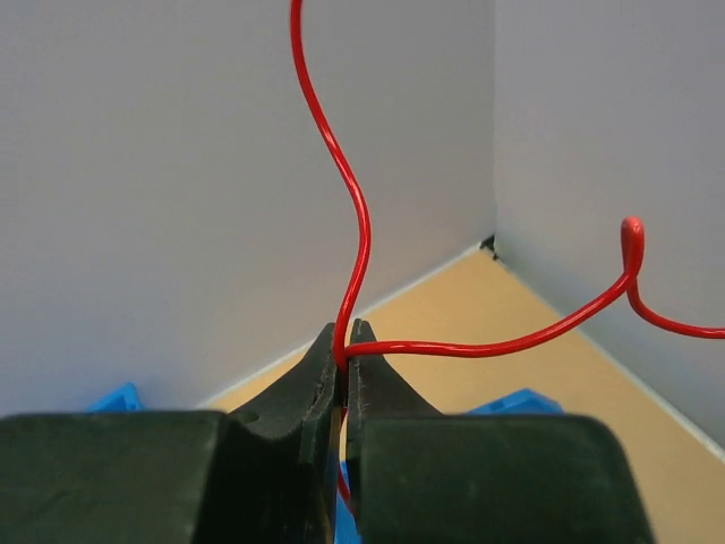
Operator: What depth would a depth sensor at the camera report for the spot at pixel 62,22 (millimetres)?
Robot: 294 mm
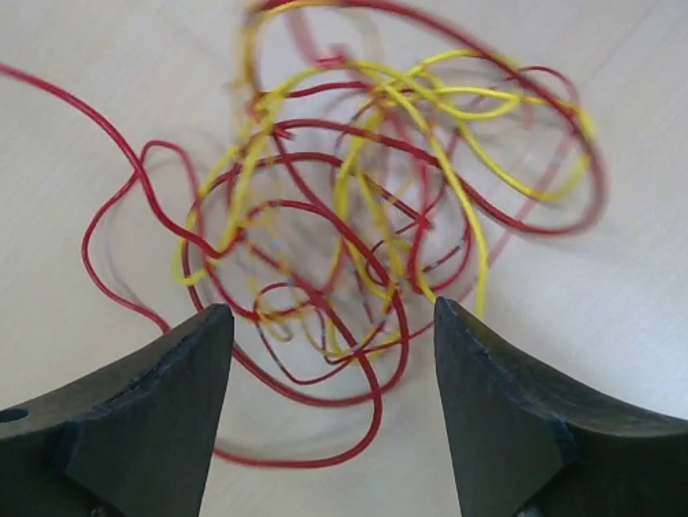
Operator: What depth would a depth sensor at the camera report for the spot at pixel 583,431 (millimetres)?
Robot: 61 mm
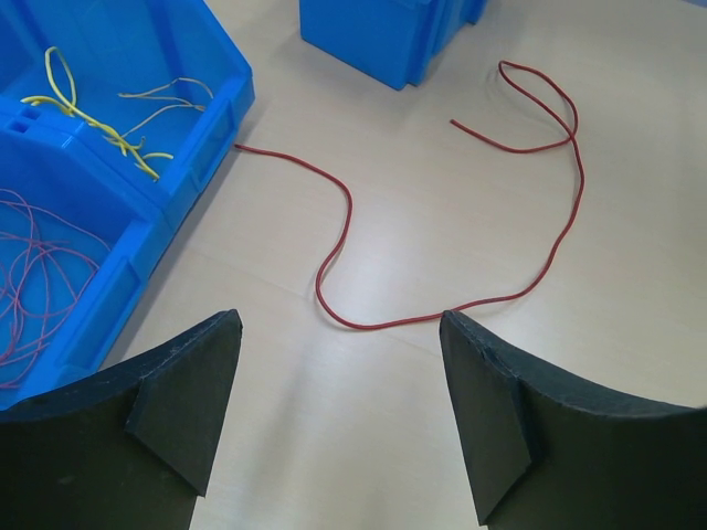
Operator: What depth would a depth sensor at the camera report for the spot at pixel 572,347 (millimetres)?
Robot: 333 mm
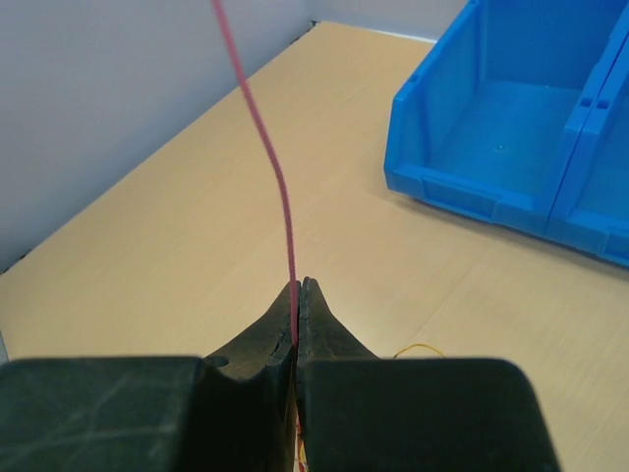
Operator: What depth would a depth sensor at the camera report for the spot at pixel 4,109 (millimetres)?
Robot: 519 mm
